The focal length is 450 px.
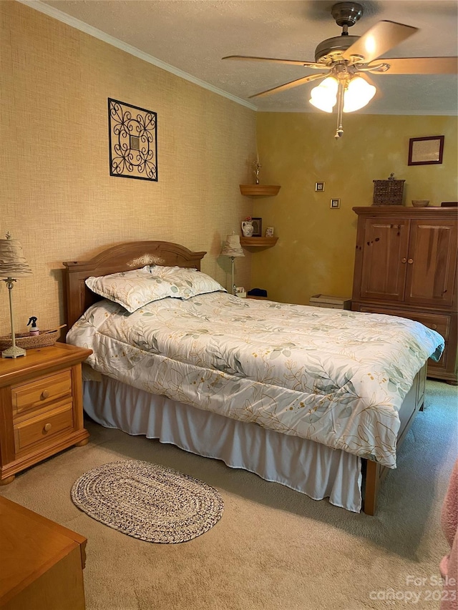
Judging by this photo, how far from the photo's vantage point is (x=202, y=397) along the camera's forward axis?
247 centimetres

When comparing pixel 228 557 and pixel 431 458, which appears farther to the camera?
pixel 431 458

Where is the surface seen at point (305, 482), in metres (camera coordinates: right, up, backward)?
(0.40, -0.92, -2.32)

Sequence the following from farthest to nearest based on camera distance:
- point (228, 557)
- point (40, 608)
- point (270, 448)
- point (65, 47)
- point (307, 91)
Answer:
1. point (307, 91)
2. point (65, 47)
3. point (270, 448)
4. point (228, 557)
5. point (40, 608)

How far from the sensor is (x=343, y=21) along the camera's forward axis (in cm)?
252

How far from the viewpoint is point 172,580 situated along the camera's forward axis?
1.76 meters

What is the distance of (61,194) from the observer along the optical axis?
118 inches

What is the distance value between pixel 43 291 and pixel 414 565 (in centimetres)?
256

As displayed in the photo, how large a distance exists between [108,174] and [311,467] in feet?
8.07

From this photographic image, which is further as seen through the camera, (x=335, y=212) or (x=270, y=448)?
(x=335, y=212)

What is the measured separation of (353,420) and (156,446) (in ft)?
4.29

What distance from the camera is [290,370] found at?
2.24m

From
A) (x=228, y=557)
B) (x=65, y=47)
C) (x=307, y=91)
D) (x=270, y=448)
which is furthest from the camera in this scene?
(x=307, y=91)

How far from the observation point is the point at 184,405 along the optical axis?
8.80 ft

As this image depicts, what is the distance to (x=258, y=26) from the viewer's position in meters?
2.76

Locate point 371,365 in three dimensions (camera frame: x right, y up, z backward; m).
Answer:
(0.69, -0.29, -2.16)

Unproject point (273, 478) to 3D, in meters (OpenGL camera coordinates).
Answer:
(0.24, -0.94, -2.42)

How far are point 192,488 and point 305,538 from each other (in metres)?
0.64

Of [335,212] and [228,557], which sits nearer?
[228,557]

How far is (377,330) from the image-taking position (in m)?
2.81

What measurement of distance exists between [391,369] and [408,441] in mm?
961

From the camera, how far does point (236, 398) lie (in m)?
2.36

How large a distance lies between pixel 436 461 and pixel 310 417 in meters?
1.09
